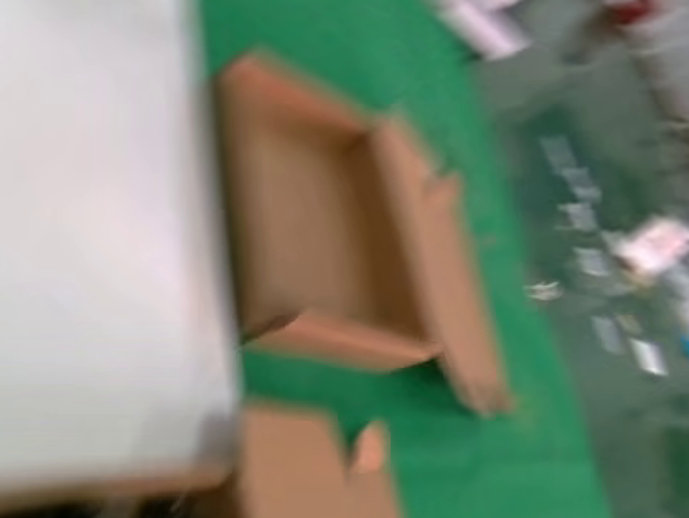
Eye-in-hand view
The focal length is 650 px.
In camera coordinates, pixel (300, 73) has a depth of 69.2 centimeters.
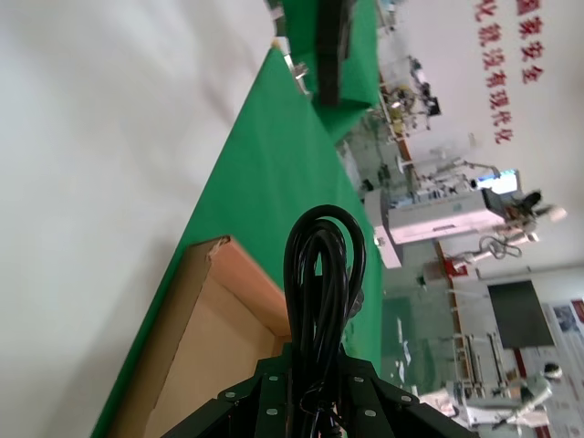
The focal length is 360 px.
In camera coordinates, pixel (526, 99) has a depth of 506.4 centimeters.
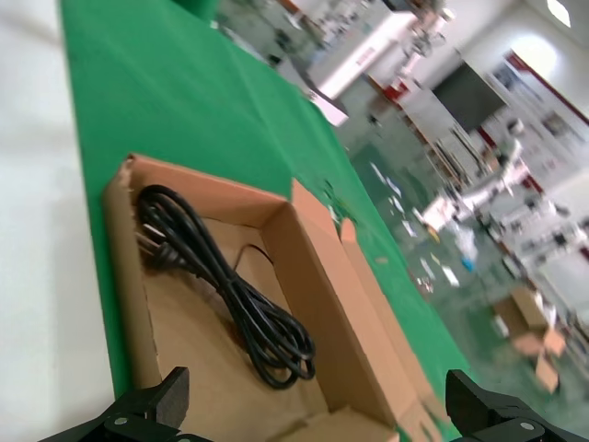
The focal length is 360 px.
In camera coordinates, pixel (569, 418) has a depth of 332.7 centimeters.
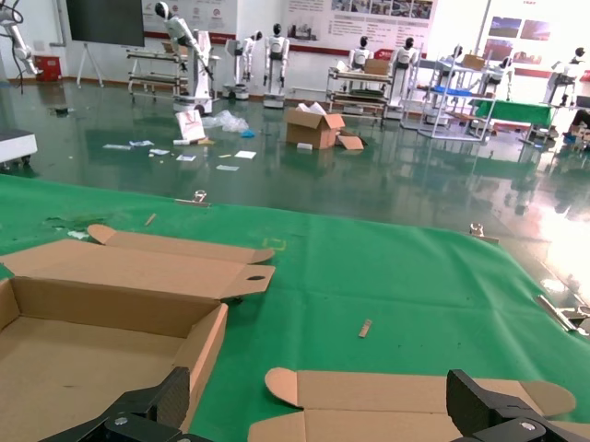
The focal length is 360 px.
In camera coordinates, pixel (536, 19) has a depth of 491.0 centimeters.
